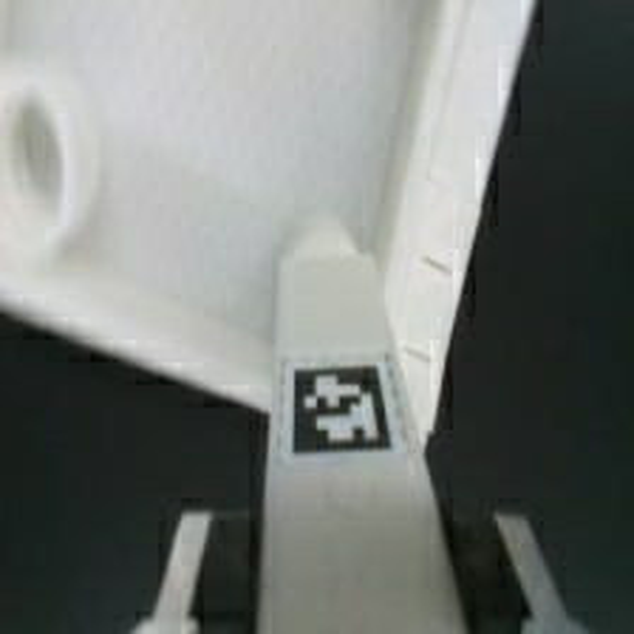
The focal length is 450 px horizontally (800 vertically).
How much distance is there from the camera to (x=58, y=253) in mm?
162

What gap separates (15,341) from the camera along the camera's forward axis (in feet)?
0.584

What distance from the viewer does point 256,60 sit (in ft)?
0.550

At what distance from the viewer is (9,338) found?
0.178 m

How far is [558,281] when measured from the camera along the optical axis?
0.643ft

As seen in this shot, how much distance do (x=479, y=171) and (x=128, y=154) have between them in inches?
5.05

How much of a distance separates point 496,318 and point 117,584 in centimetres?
18.0

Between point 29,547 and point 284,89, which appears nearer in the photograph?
point 284,89

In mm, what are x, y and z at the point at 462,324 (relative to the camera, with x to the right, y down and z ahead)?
(61, 3, 195)

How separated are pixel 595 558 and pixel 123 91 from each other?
24.4 cm

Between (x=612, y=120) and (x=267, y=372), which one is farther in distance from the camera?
(x=612, y=120)

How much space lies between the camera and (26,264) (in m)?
0.148

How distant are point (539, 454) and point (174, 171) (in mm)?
175

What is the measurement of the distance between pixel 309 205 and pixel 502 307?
0.088 metres

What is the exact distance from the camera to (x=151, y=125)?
0.550ft

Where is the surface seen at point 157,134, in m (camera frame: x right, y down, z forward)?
(-0.062, -0.037, 0.168)

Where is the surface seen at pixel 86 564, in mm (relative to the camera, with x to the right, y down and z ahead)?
(-103, 62, 196)

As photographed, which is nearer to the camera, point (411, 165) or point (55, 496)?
point (411, 165)

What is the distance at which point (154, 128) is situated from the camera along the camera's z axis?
6.62 inches

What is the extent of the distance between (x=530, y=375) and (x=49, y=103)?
0.196m

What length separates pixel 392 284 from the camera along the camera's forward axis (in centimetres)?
16.1
